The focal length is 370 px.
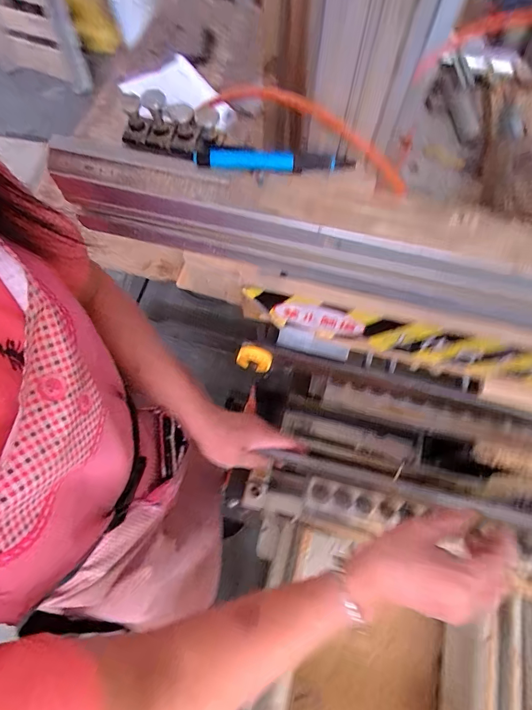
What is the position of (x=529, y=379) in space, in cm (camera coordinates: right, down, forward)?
(31.1, 2.9, 44.3)

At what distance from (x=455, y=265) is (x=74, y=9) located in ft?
6.232

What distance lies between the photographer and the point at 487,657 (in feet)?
3.206

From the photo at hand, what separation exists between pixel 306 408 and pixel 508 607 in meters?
0.777

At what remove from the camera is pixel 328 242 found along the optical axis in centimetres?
31.0

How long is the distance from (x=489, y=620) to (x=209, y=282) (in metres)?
1.127

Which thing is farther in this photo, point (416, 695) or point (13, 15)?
point (13, 15)

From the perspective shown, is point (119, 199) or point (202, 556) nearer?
point (119, 199)

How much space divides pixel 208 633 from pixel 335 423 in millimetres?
671

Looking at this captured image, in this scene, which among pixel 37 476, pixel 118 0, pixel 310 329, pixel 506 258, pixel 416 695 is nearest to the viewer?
pixel 37 476

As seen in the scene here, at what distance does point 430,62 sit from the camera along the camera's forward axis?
0.474m

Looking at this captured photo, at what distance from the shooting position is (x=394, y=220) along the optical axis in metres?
0.289

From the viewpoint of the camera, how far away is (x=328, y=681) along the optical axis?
3.722 ft

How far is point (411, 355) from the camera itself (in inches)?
18.17

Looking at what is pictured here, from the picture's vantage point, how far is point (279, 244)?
1.079ft

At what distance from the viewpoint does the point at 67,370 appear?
244 mm

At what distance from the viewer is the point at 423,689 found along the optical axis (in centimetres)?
109.4

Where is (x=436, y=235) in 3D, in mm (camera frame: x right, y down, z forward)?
(131, -92, 289)

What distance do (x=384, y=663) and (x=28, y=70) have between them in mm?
2514

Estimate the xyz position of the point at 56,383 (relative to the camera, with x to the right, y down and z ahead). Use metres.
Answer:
(-0.133, 0.018, 0.239)

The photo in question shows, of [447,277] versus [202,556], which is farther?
[202,556]

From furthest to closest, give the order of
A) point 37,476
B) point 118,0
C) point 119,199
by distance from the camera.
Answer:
point 118,0, point 119,199, point 37,476

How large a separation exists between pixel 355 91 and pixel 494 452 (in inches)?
24.72
